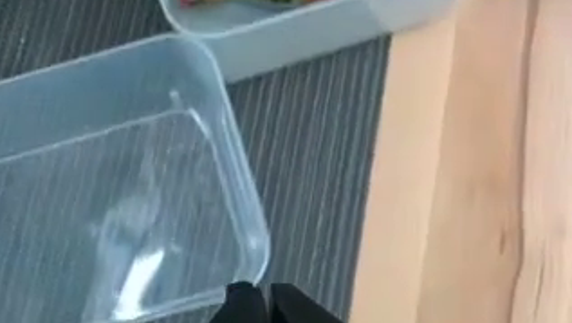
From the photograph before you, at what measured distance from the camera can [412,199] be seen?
0.37m

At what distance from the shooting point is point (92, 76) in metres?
0.32

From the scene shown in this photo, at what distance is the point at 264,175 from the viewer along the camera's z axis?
37.2cm

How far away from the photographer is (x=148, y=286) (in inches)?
13.69

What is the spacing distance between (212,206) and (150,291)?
0.211 feet

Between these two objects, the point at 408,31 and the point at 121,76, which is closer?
the point at 121,76

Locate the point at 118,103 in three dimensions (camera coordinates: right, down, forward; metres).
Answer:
(-0.104, -0.036, 0.359)

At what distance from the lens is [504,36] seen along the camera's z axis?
40.9 cm

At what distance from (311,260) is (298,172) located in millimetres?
56

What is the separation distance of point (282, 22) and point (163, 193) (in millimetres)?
128

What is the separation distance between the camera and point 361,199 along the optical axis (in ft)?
1.22

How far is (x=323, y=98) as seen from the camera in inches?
15.35

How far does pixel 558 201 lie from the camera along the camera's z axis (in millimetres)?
379

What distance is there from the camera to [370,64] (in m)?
0.40

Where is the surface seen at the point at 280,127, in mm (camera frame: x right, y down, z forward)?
(-5, -21, 382)

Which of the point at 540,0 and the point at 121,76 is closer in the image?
the point at 121,76

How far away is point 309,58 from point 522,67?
0.449 ft

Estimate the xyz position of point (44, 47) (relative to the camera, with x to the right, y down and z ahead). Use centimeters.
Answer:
(-16.3, -7.7, 38.8)

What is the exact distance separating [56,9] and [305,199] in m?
0.21
